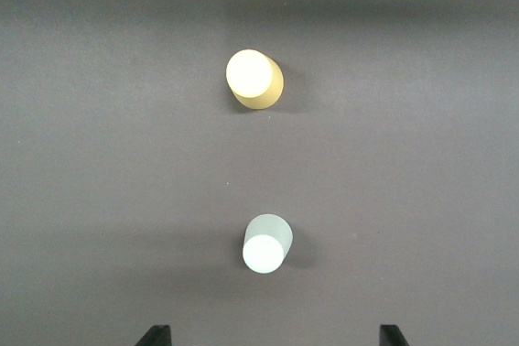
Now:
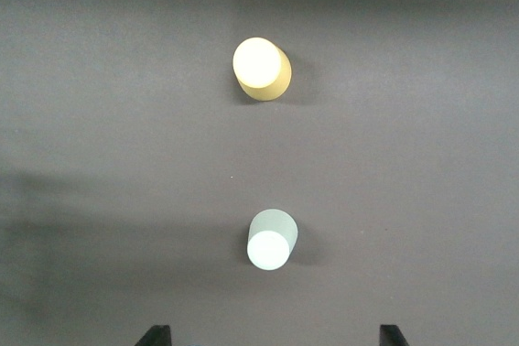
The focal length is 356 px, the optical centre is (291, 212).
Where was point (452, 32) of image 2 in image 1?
[438, 41]
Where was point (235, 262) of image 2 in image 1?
[231, 266]
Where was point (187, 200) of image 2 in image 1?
[184, 206]
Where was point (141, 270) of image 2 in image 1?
[140, 275]
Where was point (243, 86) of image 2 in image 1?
[237, 96]
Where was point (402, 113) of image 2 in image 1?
[391, 120]
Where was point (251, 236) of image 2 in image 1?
[246, 241]
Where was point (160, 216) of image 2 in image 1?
[158, 222]
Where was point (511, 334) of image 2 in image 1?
[503, 334]
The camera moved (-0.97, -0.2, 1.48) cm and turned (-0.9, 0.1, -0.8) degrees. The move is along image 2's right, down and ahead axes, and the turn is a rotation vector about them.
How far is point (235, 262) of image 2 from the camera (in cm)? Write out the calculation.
Same point in image 1: (231, 266)
Lens distortion: small
Without the rotation = (231, 266) rotated by (0.9, -0.1, 0.8) degrees = (230, 259)
Shift in x = 230 - 235 = -5 px, too small to triangulate
Estimated depth ~ 56.8 cm
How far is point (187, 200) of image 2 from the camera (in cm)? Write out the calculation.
Same point in image 1: (184, 206)
Lens distortion: small
Without the rotation = (184, 206) rotated by (0.9, -0.1, 0.8) degrees = (183, 199)
Shift in x = 183 - 187 = -4 px, too small to triangulate
Estimated depth ~ 54.5 cm
